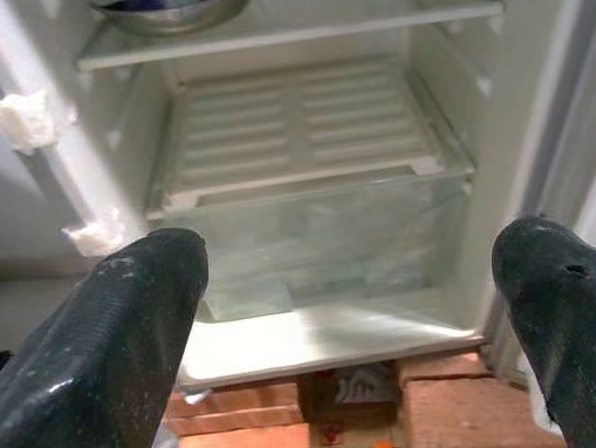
In this picture, how far from the camera is pixel <274, 19>? Report lengths in centimetres. Roughly is fine. Number only.
Answer:
42
Tell me the distance from the viewpoint to pixel <433, 28>. Report lengths in centimetres. Roughly is fine. Number only.
Answer:
58
Where along the depth axis is pixel <382, 380>, counting from the camera? Report lengths in centimetres. Roughly is fine. Number only.
Answer:
84
Tell me: pixel <427, 217> or pixel <19, 101>, which is nearer the camera?
Answer:
pixel <19, 101>
Tell me the distance from the viewpoint to pixel <214, 116>. Report lengths in centimetres. Roughly is fine. Number only.
Answer:
63
From the camera, how far is pixel <527, 303>? Report lengths in centimetres. Roughly is fine. Number only.
Answer:
8
Pixel <214, 116> to pixel <274, 19>, how far? Report lengths in centimetres. Roughly is fine. Number only.
Answer:
22
